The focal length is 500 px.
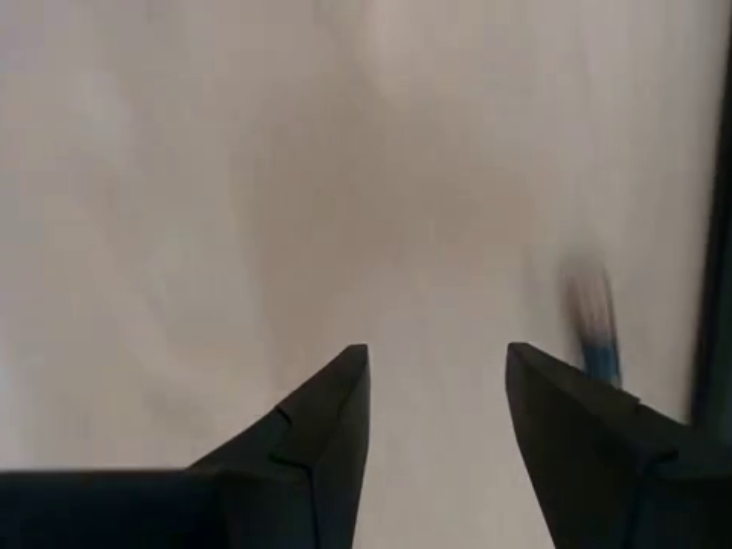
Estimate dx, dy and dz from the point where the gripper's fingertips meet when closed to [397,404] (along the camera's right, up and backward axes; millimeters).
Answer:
(-4, -31, -81)

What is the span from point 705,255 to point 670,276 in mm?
14

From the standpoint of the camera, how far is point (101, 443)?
19.5 cm

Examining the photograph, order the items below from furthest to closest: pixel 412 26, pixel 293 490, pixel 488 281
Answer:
pixel 488 281 > pixel 412 26 > pixel 293 490

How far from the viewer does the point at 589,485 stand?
0.216 ft

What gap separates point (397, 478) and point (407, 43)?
16.0cm

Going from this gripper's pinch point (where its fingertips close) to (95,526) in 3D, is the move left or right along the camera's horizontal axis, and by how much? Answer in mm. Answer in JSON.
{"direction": "left", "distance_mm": 36}

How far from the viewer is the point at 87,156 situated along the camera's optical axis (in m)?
0.166

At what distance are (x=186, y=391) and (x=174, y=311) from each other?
0.032 meters

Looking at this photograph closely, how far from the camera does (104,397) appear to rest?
0.622 ft

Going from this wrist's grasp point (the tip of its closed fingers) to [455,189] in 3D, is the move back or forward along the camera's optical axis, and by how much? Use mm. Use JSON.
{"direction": "forward", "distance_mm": 59}

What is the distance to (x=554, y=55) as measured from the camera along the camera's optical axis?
156 mm

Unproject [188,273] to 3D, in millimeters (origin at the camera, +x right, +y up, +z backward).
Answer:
(-62, 0, -176)

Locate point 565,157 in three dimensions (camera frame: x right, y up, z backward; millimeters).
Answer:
(67, 39, -164)

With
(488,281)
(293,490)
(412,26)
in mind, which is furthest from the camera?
(488,281)

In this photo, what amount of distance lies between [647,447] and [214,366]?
0.510 ft

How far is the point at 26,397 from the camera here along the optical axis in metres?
0.190

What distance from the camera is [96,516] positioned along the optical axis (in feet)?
0.122

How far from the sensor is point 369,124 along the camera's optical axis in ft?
0.533

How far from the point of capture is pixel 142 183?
0.552 ft

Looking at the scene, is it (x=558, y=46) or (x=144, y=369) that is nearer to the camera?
(x=558, y=46)

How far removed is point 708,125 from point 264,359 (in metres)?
0.175

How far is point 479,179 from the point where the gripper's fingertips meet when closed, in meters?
0.081

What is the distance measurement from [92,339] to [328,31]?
0.135 m

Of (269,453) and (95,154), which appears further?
(95,154)

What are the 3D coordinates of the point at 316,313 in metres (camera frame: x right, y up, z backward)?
(-0.018, -0.014, -0.180)
